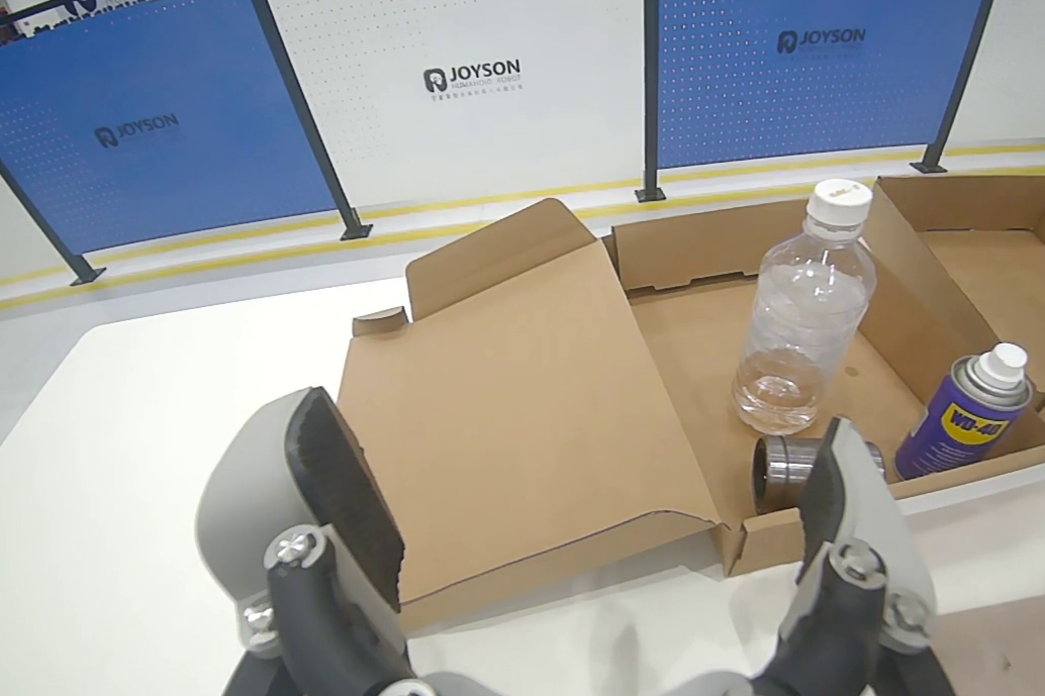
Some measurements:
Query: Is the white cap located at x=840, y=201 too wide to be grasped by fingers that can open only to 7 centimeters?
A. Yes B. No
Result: B
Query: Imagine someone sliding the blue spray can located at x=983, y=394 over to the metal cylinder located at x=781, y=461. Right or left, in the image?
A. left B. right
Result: A
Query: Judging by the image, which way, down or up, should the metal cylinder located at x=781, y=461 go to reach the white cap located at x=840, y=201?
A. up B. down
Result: A
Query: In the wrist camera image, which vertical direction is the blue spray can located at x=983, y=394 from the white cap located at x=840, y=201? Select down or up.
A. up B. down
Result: B
